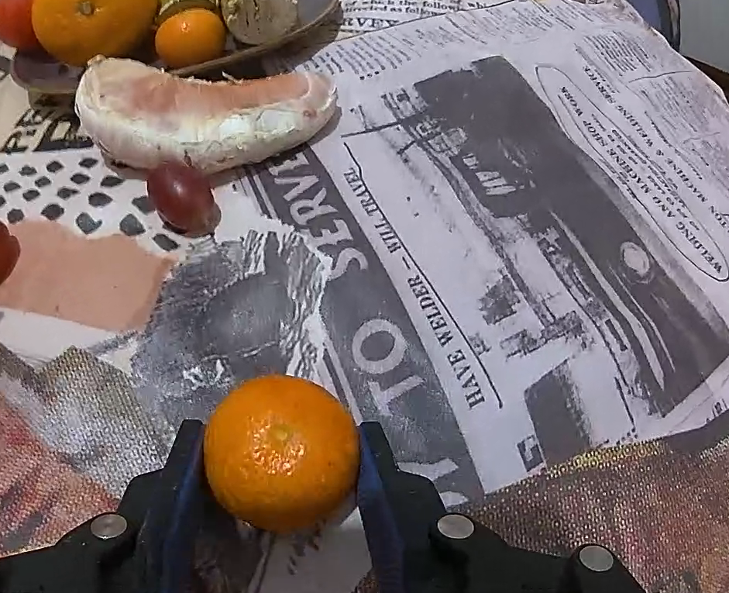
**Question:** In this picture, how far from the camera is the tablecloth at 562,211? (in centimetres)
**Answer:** approximately 16.8 cm

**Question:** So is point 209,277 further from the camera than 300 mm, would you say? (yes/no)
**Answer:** no

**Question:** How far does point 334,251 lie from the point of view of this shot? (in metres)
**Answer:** approximately 0.153 m

